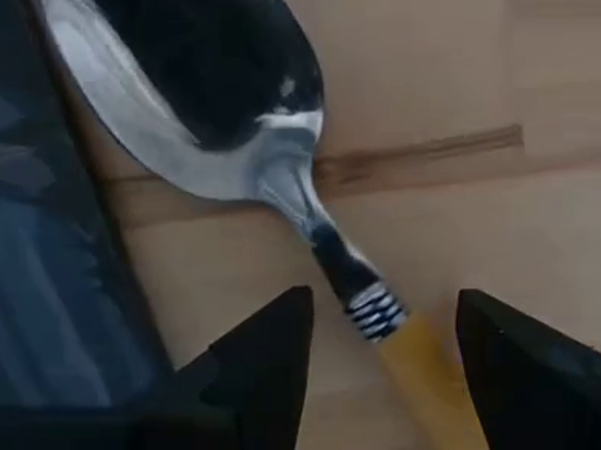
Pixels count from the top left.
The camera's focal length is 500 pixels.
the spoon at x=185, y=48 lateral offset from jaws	left 4.1cm
